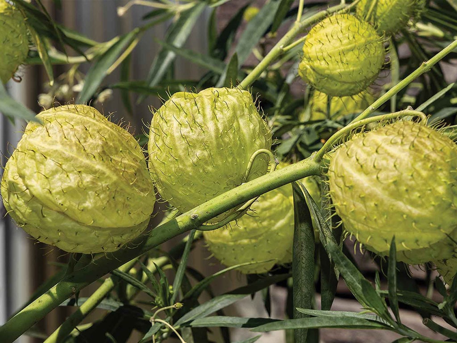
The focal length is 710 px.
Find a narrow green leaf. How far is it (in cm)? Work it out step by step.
Position in the image: (320, 323)
Edges: (251, 330), (388, 327)
Apparent span = sqrt((388 - 251)^2 + (330 - 327)^2) = 137 px
True span: about 6.6 cm
Depth = focal length * true span / apparent span = 710 * 6.6 / 137 = 34.2 cm
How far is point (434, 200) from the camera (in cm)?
31.0
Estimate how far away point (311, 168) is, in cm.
34.4
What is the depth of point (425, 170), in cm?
30.9
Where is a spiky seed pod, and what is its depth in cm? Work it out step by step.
Position in the image: (205, 145)
Edges: (157, 189), (252, 102)
Apparent span = sqrt((252 - 157)^2 + (189 - 102)^2) = 129 px
True span: about 6.4 cm
Depth = focal length * true span / apparent span = 710 * 6.4 / 129 = 35.2 cm
